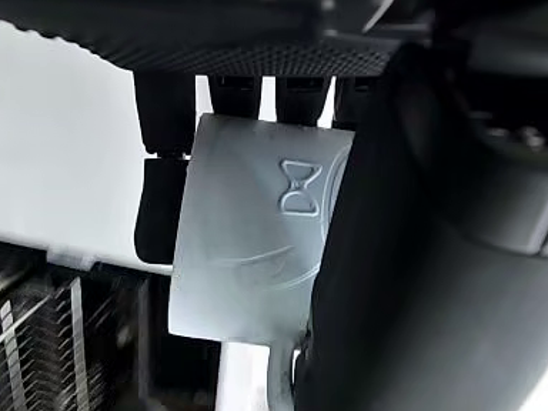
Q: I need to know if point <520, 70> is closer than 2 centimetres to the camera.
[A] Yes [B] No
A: B
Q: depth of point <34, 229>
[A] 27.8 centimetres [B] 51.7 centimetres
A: B
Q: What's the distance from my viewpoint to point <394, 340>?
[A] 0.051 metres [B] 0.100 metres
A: A
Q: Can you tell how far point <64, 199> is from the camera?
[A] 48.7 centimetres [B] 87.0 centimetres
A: A
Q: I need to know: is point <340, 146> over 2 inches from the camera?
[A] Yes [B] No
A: A
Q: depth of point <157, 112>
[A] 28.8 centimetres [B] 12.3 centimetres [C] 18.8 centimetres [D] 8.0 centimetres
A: B
